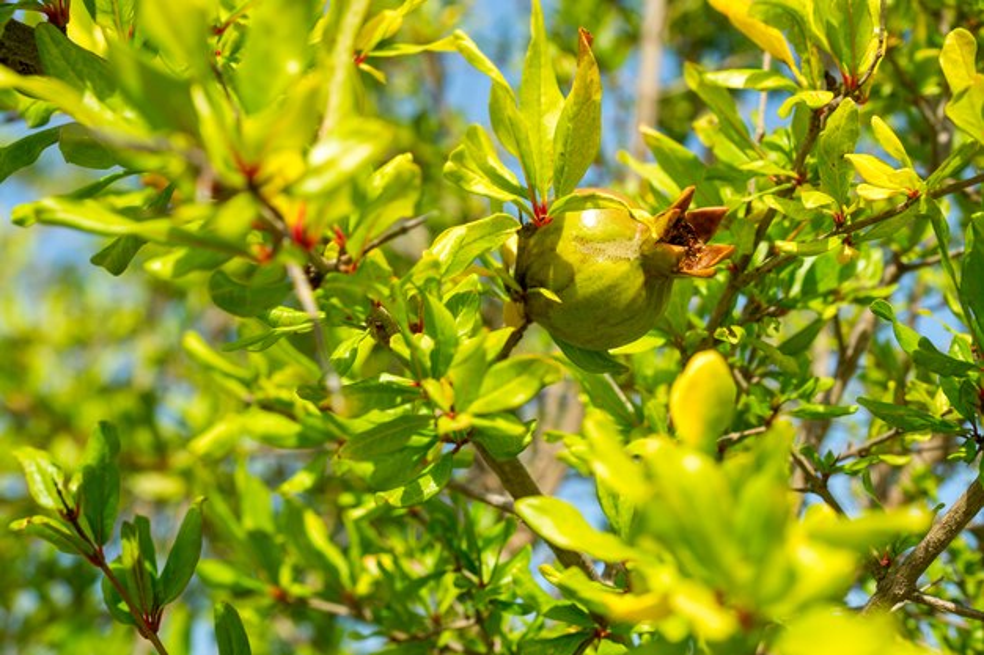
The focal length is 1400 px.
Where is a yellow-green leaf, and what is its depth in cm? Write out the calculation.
Position in the image: (703, 401)
Edge pixels: (697, 446), (709, 351)
Apparent size = √((709 − 697)² + (446 − 351)²) = 96 px
Real size ≈ 2.6 cm
Depth = focal length × real size ÷ apparent size = 1400 × 2.6 ÷ 96 = 37.9 cm
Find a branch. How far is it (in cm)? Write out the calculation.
Position in the image: (527, 489)
Edge pixels: (475, 442), (598, 581)
Apparent size = √((598 − 475)² + (581 − 442)²) = 186 px
Real size ≈ 7.3 cm
Depth = focal length × real size ÷ apparent size = 1400 × 7.3 ÷ 186 = 54.9 cm
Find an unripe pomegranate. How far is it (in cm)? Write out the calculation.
Position in the image: (612, 269)
Edge pixels: (522, 300), (725, 212)
Apparent size = √((725 − 522)² + (300 − 212)²) = 221 px
Real size ≈ 8.0 cm
Depth = focal length × real size ÷ apparent size = 1400 × 8.0 ÷ 221 = 50.7 cm
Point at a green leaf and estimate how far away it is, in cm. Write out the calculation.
Position in the image: (115, 222)
Edge pixels: (18, 206), (244, 247)
Apparent size = √((244 − 18)² + (247 − 206)²) = 230 px
Real size ≈ 6.3 cm
Depth = focal length × real size ÷ apparent size = 1400 × 6.3 ÷ 230 = 38.3 cm
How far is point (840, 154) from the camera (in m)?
0.522
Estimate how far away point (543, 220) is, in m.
0.513
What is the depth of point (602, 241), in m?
0.504
